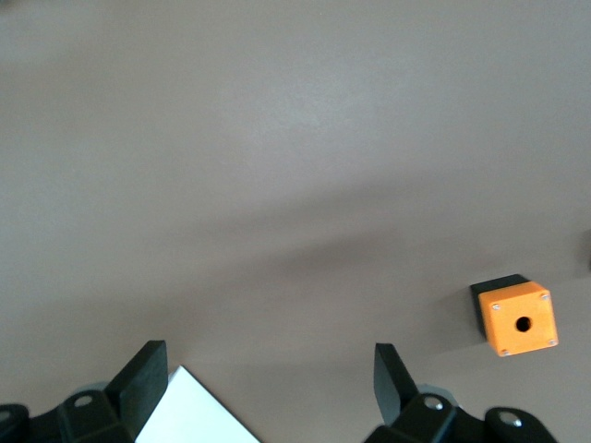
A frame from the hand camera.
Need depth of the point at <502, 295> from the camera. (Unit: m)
About 0.455 m.
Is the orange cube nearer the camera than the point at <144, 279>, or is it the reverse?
The orange cube.
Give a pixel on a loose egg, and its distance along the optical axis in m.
Can't see any loose egg.
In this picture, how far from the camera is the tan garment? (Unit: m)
Tan garment not visible.
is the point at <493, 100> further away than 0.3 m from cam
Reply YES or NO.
YES.
